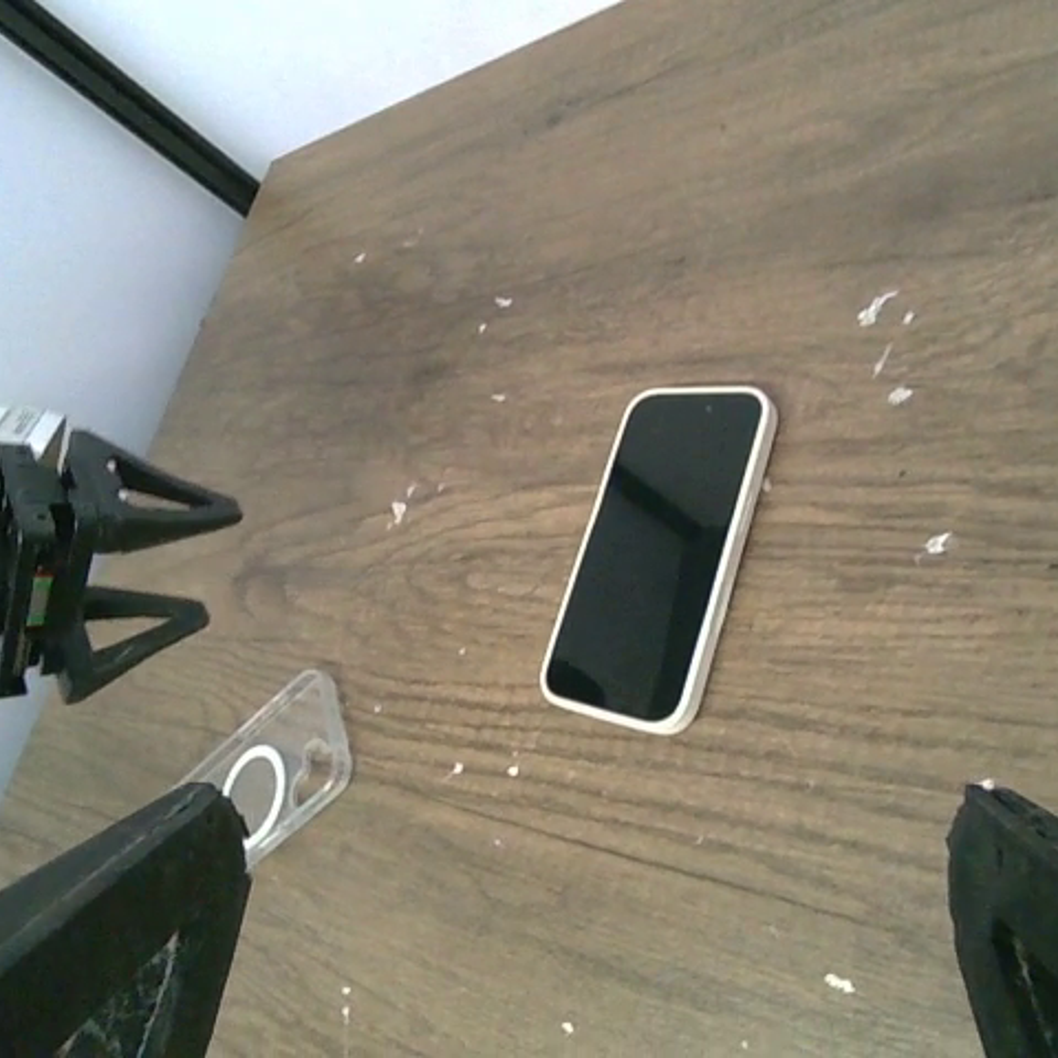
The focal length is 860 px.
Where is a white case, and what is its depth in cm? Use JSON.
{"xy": [677, 721], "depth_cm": 33.0}
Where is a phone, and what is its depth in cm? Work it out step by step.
Position in the image: (627, 660)
Edges: (610, 719), (710, 388)
Size in the image = √((710 - 610)² + (719 - 388)²) = 346 px
Physical size ≈ 15.0 cm
Depth = focal length · physical size / size in the image = 860 · 15.0 / 346 = 37.3 cm
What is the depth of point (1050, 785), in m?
0.260
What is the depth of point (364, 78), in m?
0.698
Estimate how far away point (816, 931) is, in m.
0.282
